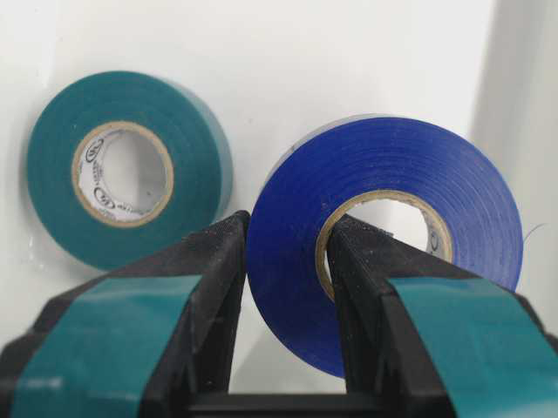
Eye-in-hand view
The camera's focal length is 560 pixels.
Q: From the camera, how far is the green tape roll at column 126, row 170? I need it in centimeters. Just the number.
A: 21.0
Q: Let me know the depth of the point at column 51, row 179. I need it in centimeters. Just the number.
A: 19.5
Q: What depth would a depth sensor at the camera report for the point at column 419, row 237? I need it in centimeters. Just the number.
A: 20.4
